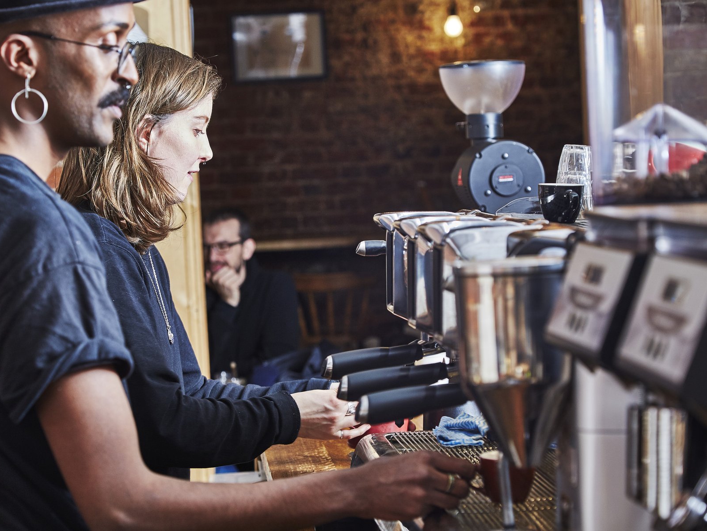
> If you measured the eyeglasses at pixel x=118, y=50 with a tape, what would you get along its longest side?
~0.13 metres.
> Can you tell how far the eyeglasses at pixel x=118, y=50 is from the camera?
~1.36 metres.
